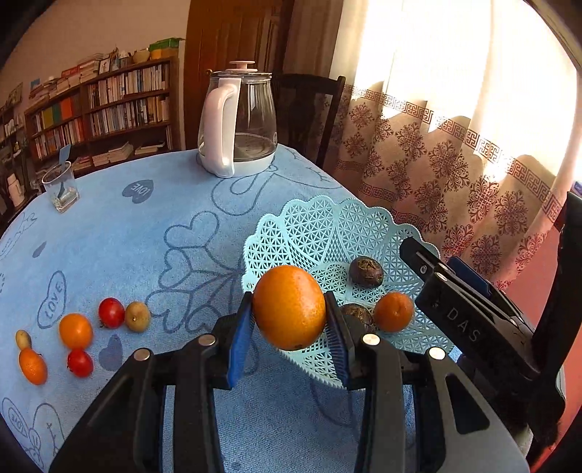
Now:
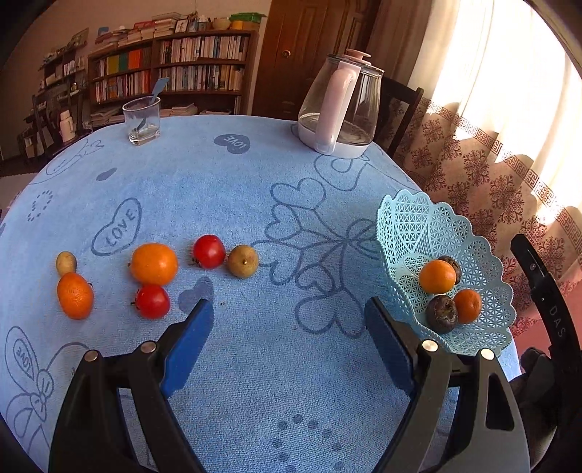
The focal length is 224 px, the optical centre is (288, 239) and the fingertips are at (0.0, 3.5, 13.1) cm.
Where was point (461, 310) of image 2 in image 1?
[383, 320]
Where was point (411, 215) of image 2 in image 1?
[310, 224]
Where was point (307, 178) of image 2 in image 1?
[201, 212]
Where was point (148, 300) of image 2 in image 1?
[75, 363]
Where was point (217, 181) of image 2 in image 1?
[121, 238]
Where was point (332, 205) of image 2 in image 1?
[225, 235]
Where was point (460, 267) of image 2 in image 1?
[384, 265]
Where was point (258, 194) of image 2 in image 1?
[154, 243]
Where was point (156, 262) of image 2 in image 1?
[74, 329]
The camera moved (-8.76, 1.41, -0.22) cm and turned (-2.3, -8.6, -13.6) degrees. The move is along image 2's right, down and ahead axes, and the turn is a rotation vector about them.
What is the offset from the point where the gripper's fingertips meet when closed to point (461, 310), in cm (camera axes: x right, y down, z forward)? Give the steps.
Match in image 1: (383, 320)
Lens distortion: too large to triangulate
Estimated depth ~ 17.7 cm
Right of the camera ~ 18.4 cm
Down from the camera ~ 7.5 cm
From the fingertips = (right, down, depth) - fingertips = (18.4, 7.5, 17.7) - (0.0, 3.5, 13.1) = (18.4, 4.0, 4.6) cm
Between the fingers? no
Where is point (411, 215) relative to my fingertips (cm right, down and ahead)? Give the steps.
Match in image 1: (310, 224)
Lens distortion: too large to triangulate
Estimated depth ~ 25.5 cm
Right of the camera ~ 15.7 cm
Down from the camera ~ -3.2 cm
From the fingertips = (right, down, depth) - fingertips = (15.7, -3.2, 25.5) - (0.0, 3.5, 13.1) = (15.7, -6.7, 12.4) cm
Between the fingers? no
